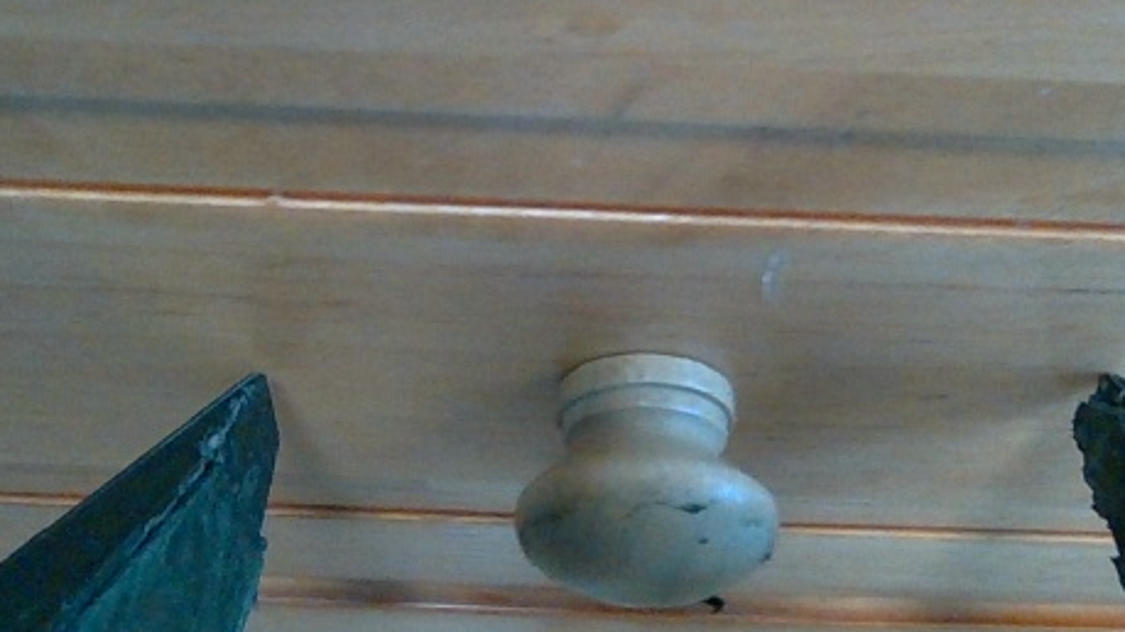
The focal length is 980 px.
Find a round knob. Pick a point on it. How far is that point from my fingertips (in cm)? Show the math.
Where the fingertips would meet: pixel (660, 397), depth ~ 10.0 cm
Round knob: pixel (643, 520), depth ~ 8.3 cm
Ahead = object depth - fingertip depth = 8.3 - 10.0 = -1.7 cm
Right of the fingertips ~ -0.3 cm
Down from the fingertips ~ 0.7 cm
Total distance = sqrt(ahead**2 + right**2 + down**2) = sqrt((-1.7)**2 + (-0.3)**2 + 0.7**2) = 1.9 cm
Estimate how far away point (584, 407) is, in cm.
9.3
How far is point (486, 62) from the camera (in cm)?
6.7
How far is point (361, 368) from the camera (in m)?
0.099
